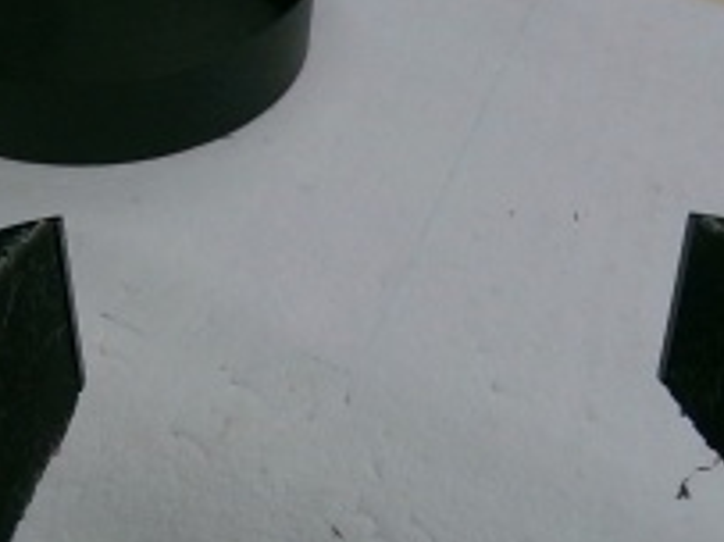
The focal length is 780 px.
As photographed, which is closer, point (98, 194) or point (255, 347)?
point (255, 347)

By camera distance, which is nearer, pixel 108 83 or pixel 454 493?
pixel 454 493

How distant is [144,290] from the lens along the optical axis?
0.20 meters

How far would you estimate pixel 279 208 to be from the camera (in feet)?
0.75

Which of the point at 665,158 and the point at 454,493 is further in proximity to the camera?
the point at 665,158

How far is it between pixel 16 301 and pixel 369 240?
147 millimetres

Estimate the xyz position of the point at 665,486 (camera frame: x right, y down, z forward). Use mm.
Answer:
(70, 50, 182)

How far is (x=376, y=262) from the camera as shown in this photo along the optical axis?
8.64 inches

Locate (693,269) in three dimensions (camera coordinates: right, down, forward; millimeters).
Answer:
(43, 0, 105)

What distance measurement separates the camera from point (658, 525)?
0.18 m

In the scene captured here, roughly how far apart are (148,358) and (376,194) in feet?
0.29

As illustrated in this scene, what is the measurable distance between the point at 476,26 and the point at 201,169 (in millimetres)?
136

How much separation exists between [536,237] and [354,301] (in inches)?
2.43

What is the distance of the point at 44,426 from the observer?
90 mm

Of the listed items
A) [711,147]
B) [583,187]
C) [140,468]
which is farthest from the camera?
[711,147]

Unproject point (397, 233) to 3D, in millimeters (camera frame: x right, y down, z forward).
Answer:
(10, -11, 229)

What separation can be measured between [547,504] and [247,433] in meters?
0.07

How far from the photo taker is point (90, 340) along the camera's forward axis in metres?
0.19

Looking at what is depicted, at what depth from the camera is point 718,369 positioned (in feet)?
0.33

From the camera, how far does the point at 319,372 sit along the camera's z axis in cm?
19.2

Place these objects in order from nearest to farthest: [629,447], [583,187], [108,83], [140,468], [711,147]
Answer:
[140,468], [629,447], [108,83], [583,187], [711,147]

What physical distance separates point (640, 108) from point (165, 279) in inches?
7.16

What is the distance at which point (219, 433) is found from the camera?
17.7cm
